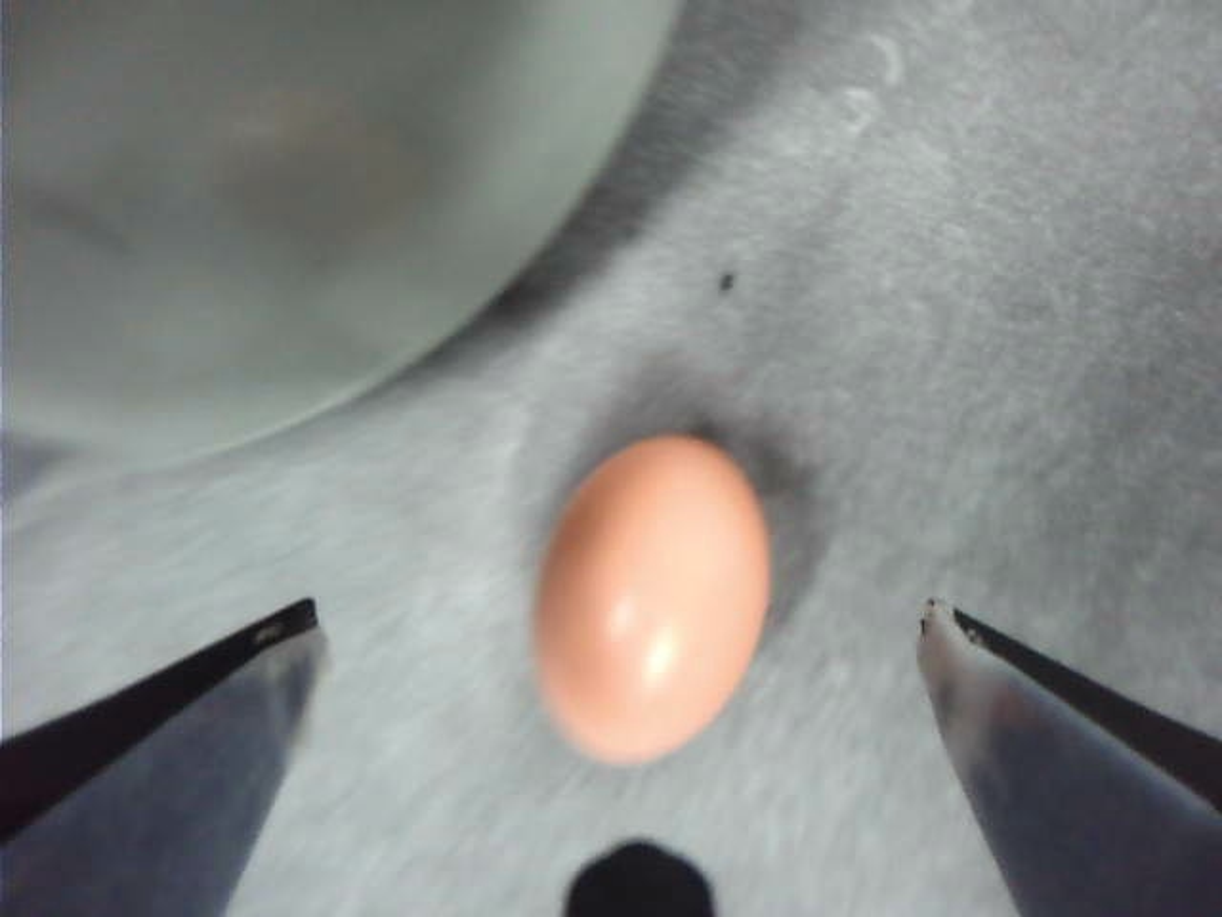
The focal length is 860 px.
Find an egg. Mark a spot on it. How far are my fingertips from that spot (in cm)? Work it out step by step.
Where the fingertips would meet: at (625, 622), depth ~ 13.4 cm
Egg: at (652, 602), depth ~ 15.2 cm
Forward = object depth - fingertip depth = 15.2 - 13.4 = 1.8 cm
Right of the fingertips ~ 0.5 cm
Down from the fingertips ~ 0.0 cm
Straight-line distance = sqrt(forward**2 + right**2 + down**2) = sqrt(1.8**2 + 0.5**2 + 0.0**2) = 1.9 cm
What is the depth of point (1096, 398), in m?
0.178
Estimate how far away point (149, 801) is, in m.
0.089
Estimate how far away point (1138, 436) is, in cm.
17.7
